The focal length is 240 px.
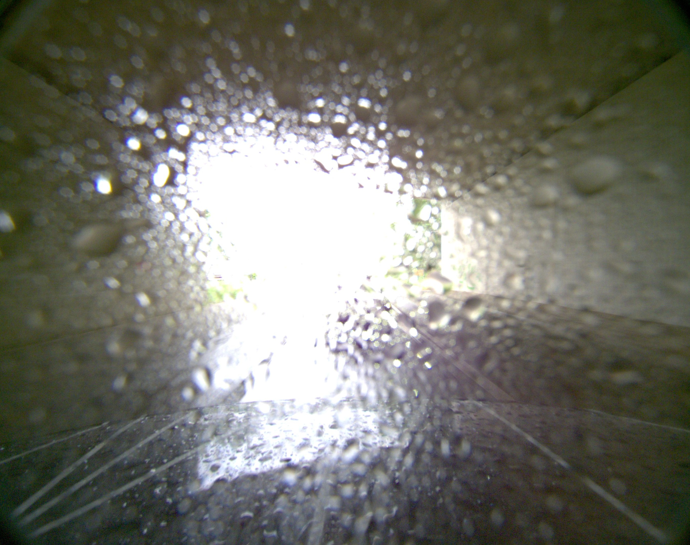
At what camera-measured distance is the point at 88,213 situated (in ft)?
19.7

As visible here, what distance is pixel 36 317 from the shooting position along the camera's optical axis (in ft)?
16.4

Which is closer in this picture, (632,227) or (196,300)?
(632,227)

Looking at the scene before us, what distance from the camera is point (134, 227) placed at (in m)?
7.28

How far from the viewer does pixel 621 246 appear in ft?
22.1

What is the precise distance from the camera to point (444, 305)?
38.3 feet

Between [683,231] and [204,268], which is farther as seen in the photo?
[204,268]

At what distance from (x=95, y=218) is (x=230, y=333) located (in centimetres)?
448

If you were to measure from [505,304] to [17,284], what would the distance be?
14442 millimetres

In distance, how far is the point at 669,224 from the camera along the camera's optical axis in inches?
225

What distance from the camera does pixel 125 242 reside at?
7.00m

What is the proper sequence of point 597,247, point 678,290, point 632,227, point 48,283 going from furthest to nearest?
1. point 597,247
2. point 632,227
3. point 678,290
4. point 48,283

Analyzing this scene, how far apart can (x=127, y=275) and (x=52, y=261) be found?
5.81ft

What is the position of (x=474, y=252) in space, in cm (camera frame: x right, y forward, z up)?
(783, 1476, 139)

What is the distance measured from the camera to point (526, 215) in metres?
10.4

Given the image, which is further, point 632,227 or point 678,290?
point 632,227

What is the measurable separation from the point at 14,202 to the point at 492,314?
1256 cm

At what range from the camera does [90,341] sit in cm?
570

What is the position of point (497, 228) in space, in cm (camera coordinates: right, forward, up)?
(775, 1241, 237)

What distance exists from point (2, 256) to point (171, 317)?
15.0ft

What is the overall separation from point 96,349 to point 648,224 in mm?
13231

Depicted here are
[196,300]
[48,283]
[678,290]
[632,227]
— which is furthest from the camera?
[196,300]

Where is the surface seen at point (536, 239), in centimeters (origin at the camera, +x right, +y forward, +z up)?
(771, 984, 145)
